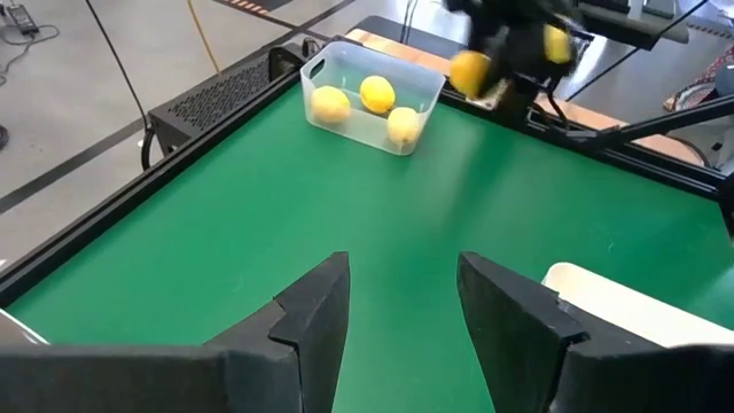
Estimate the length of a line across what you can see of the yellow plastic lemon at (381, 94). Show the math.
True size ≈ 5.6 cm
Edge pixels: (360, 94), (395, 94)
Size in the image = 395 - 360 = 35 px
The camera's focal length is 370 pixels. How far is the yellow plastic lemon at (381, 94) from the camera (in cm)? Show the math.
Distance from the camera = focal length × true size / size in the image = 370 × 5.6 / 35 = 59.2 cm
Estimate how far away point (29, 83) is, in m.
1.912
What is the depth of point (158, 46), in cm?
238.9
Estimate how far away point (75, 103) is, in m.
1.856
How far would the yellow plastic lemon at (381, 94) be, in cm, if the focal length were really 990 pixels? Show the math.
Distance from the camera = focal length × true size / size in the image = 990 × 5.6 / 35 = 158.4 cm
